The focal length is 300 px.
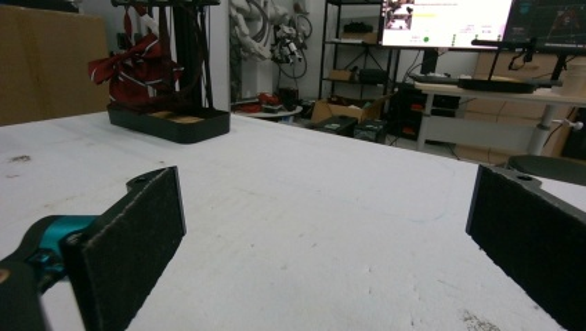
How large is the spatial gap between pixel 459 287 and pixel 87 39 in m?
2.047

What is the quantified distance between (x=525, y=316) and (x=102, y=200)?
1.045 ft

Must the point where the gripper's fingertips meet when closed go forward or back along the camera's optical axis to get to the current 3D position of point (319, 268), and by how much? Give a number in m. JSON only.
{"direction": "forward", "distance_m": 0.085}

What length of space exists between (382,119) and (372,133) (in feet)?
3.833

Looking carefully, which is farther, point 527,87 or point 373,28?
point 373,28

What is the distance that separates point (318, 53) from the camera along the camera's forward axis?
10.774ft

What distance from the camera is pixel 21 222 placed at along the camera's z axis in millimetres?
228

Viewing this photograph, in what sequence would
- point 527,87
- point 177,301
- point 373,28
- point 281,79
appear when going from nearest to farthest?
point 177,301
point 527,87
point 373,28
point 281,79

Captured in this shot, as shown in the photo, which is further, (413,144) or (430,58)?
(413,144)

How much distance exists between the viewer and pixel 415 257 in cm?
21.2

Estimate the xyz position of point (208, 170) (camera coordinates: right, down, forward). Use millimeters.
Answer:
(-95, 6, 336)

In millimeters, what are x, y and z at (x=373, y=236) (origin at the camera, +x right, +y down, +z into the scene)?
(62, 56, 233)

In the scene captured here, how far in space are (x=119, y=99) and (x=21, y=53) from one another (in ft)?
4.857

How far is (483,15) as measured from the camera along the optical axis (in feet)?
4.705

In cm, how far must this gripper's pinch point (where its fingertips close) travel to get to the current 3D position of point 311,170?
23.8

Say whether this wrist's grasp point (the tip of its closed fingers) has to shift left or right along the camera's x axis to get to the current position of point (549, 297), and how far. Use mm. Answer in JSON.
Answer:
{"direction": "right", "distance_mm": 51}

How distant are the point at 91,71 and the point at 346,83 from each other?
292.9 cm

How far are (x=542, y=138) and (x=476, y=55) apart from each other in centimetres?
118.9

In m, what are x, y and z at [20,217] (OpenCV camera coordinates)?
(-0.214, 0.041, 0.234)

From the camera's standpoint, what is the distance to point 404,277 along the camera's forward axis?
7.55 inches

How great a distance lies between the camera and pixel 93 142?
1.334 feet

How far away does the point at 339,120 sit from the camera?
1824 millimetres

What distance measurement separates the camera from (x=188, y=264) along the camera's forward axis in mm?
194

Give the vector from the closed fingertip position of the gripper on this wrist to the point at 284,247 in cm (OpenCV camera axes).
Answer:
(-1.6, 5.3, 10.3)

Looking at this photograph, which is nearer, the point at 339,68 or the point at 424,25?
the point at 424,25

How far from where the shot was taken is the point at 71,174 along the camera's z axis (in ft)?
1.015

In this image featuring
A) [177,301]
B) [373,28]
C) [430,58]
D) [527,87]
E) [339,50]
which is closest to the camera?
[177,301]
